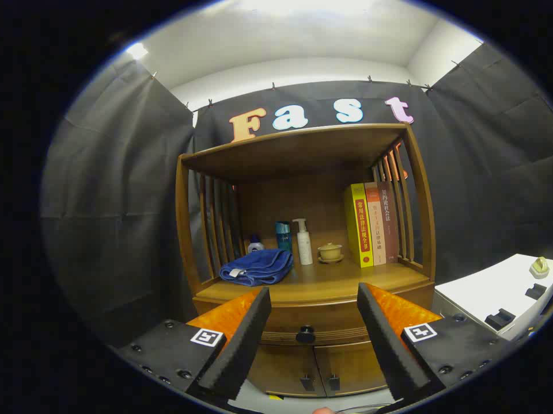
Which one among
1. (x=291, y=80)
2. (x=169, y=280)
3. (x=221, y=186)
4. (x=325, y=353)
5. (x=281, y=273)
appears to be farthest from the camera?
(x=291, y=80)

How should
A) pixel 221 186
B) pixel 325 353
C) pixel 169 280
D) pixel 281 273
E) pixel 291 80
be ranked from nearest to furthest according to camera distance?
1. pixel 325 353
2. pixel 281 273
3. pixel 221 186
4. pixel 169 280
5. pixel 291 80

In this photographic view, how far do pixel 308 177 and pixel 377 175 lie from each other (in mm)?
262

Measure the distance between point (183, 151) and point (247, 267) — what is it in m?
1.109

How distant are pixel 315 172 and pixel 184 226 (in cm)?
50.0

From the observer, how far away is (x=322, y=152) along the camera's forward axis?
1.645 feet

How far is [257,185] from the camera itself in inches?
30.33

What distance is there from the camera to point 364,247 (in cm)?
48.4

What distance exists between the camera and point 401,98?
2.987 feet

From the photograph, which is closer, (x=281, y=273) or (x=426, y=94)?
(x=281, y=273)

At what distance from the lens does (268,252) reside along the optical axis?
54.7 centimetres

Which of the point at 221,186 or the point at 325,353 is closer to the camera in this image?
the point at 325,353

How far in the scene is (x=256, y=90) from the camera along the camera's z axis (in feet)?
4.073

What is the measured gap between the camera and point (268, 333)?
0.341 m

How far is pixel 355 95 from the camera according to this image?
101.2 centimetres

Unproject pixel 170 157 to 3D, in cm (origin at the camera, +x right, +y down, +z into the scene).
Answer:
(-70.2, -36.8, 105.0)

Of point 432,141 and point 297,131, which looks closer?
point 297,131

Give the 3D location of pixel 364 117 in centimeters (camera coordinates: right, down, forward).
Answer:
(51.9, -66.7, 96.9)

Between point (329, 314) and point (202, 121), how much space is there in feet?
5.311

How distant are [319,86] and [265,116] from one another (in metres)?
0.487

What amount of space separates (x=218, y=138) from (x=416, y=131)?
1.328m

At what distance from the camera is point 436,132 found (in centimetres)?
81.1

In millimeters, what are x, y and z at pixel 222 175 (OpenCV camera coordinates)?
(-190, -126, 631)
